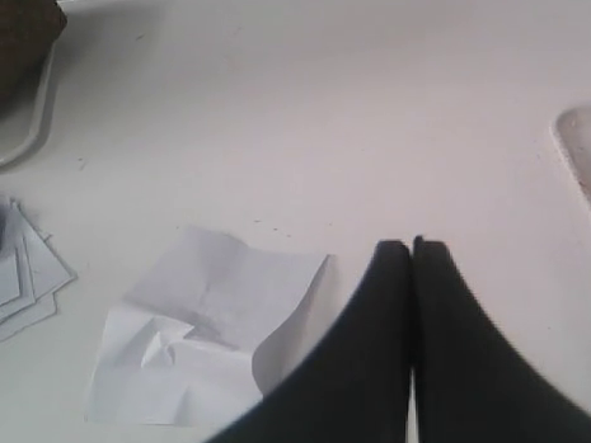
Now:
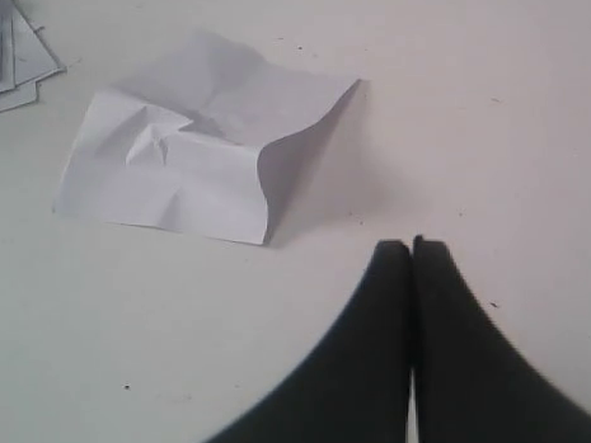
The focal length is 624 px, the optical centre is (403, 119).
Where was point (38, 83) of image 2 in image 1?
[55, 293]
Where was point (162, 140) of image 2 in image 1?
[169, 346]
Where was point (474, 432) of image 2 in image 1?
on the gripper
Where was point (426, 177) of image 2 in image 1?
hidden
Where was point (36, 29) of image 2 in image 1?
[45, 239]
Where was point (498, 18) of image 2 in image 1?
[437, 179]
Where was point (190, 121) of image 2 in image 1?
[191, 327]
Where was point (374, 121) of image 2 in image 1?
[343, 296]
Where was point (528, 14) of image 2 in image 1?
[461, 173]
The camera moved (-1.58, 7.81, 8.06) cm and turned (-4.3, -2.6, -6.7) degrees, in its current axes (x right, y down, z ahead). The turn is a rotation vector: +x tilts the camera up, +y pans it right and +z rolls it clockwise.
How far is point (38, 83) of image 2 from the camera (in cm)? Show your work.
In image 1: (55, 293)
Lens distortion: small
Corrected for the turn = (55, 293) rotated by (4.3, 2.6, 6.7) degrees = (82, 202)
Parallax in y = 202 - 83 = 119 px
Pixels from centre = 202 - 119 = 83 px
Depth = (focal length · move down - pixels from centre · move ahead) / parallax = (624 · 7.81 - 83 · 8.06) / 119 = (4873.44 - 668.98) / 119 = 4204.46 / 119 = 35.3 cm
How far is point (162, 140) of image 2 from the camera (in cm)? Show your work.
In image 1: (169, 346)
Lens distortion: small
Corrected for the turn = (169, 346) rotated by (4.3, 2.6, 6.7) degrees = (184, 265)
Parallax in y = 265 - 140 = 125 px
Pixels from centre = 265 - 119 = 146 px
Depth = (focal length · move down - pixels from centre · move ahead) / parallax = (624 · 7.81 - 146 · 8.06) / 125 = (4873.44 - 1176.76) / 125 = 3696.68 / 125 = 29.6 cm
